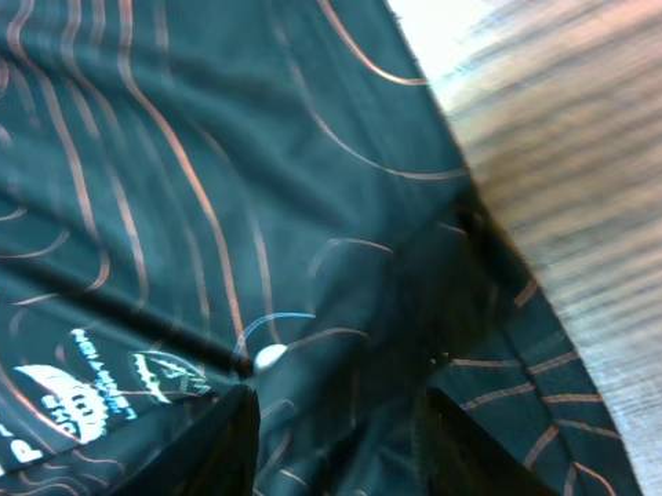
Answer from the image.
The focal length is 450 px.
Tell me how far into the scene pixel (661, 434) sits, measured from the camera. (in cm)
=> roughly 12.2 centimetres
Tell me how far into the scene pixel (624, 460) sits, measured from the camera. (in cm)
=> roughly 12.6 centimetres
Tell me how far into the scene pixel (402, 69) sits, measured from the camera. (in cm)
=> roughly 11.2 centimetres
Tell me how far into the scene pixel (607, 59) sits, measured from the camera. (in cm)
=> roughly 10.2 centimetres
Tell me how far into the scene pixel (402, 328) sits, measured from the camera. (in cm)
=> roughly 12.7 centimetres
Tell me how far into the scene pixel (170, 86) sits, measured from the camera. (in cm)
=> roughly 12.7 centimetres
